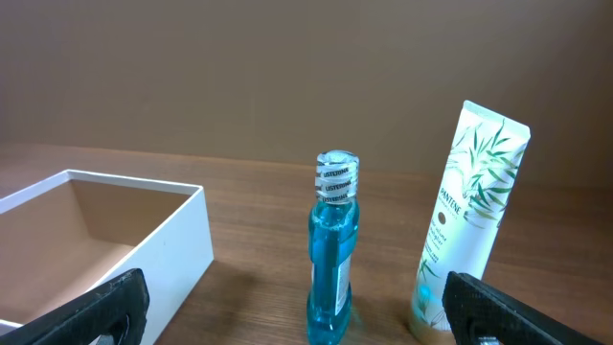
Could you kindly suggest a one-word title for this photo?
Toiletries

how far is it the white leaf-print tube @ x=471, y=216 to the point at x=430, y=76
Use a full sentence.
The point at x=430, y=76 lies at a distance from the white leaf-print tube @ x=471, y=216 of about 38 cm.

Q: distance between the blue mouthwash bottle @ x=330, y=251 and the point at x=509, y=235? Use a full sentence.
The distance from the blue mouthwash bottle @ x=330, y=251 to the point at x=509, y=235 is 34 cm.

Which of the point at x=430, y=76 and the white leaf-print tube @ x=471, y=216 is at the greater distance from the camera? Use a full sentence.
Comparing how far the point at x=430, y=76 and the white leaf-print tube @ x=471, y=216 are from the camera, the farther is the point at x=430, y=76.

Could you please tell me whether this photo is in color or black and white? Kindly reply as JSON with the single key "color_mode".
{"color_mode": "color"}

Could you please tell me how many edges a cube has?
Twelve edges

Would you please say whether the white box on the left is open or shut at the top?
Open at the top

